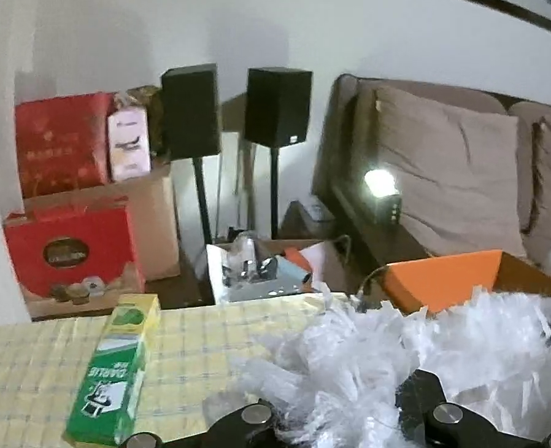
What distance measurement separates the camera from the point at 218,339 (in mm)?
473

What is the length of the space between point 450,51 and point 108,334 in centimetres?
139.9

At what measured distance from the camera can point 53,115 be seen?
0.708 metres

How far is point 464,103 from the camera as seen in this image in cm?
112.7

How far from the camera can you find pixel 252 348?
1.498 feet

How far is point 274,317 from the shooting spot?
0.514m

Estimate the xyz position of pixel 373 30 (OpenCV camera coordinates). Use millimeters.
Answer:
(310, -675, 1156)

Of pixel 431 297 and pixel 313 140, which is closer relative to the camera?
pixel 431 297

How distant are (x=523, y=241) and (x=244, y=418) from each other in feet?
4.511

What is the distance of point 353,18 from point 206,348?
3.733 feet

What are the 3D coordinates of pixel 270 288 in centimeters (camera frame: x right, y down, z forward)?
(-1.3, 13.9, 82.5)

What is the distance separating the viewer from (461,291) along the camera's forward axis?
528mm

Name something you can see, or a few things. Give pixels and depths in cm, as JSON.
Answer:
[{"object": "white fluffy duster", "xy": [384, 361], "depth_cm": 10.3}, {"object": "green toothpaste carton", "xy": [113, 379], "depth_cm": 35.0}]

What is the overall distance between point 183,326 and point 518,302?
0.440 m

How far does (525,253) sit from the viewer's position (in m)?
1.057

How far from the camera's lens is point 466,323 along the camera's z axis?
129 millimetres

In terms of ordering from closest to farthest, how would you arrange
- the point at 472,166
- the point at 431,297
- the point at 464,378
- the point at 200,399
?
the point at 464,378, the point at 200,399, the point at 431,297, the point at 472,166

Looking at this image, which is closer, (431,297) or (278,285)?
(431,297)
